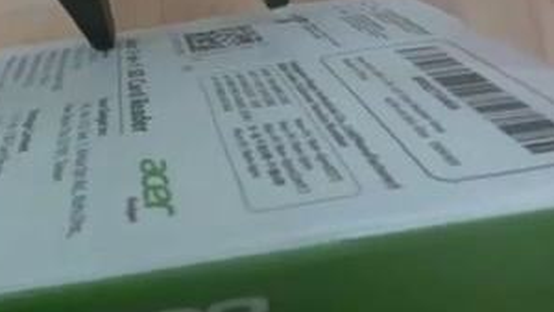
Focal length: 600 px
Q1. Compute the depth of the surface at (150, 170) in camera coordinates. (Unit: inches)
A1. 2.8 inches

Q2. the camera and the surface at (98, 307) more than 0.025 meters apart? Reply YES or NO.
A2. YES

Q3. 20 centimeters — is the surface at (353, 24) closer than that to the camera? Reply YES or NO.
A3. YES

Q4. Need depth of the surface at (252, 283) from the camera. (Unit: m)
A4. 0.058 meters

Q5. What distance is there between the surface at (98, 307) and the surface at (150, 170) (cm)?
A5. 2.0 centimeters

